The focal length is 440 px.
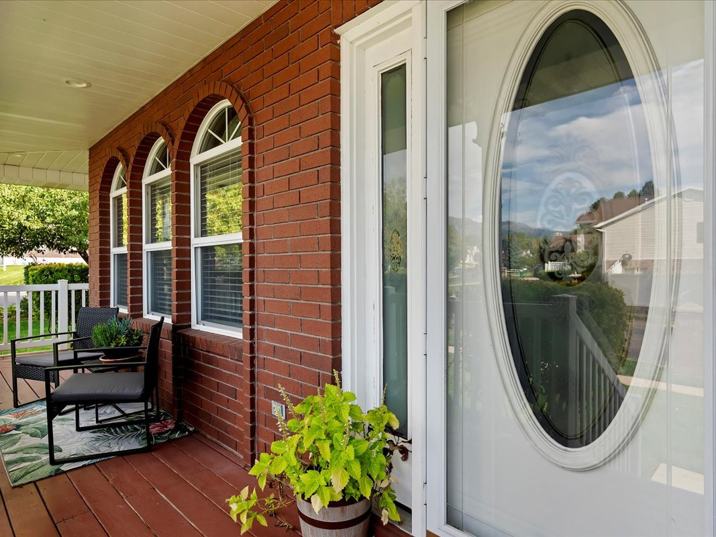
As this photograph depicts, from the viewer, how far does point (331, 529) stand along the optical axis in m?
1.78

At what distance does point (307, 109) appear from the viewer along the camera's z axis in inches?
91.5

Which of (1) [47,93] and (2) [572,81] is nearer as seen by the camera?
(2) [572,81]

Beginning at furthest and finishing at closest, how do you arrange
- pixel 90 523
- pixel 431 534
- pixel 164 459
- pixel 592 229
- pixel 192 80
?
1. pixel 192 80
2. pixel 164 459
3. pixel 90 523
4. pixel 431 534
5. pixel 592 229

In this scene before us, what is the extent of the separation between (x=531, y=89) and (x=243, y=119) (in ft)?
5.97

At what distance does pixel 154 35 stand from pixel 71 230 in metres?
11.1

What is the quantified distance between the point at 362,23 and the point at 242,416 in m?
2.41

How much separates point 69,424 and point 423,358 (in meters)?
3.20

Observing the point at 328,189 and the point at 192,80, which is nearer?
the point at 328,189

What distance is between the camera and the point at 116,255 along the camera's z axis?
17.5ft

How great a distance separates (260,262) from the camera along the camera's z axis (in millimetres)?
2661

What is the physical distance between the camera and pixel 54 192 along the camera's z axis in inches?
464

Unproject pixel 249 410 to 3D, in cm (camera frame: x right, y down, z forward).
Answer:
(-67, 87, 270)

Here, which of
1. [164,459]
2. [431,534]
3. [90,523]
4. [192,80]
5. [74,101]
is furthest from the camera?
[74,101]

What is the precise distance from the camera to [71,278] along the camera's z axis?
396 inches

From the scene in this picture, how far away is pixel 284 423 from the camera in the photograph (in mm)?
2467

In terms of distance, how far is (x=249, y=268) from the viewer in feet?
8.91

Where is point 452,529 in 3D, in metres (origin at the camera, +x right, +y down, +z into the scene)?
(0.36, 1.01, 1.73)

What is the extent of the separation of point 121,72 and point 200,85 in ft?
2.40

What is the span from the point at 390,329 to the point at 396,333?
1.6 inches

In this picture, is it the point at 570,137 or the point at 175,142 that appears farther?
the point at 175,142

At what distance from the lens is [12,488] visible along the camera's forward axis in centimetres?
247

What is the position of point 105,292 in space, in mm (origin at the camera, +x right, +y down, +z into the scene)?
(-3175, 299, 5467)
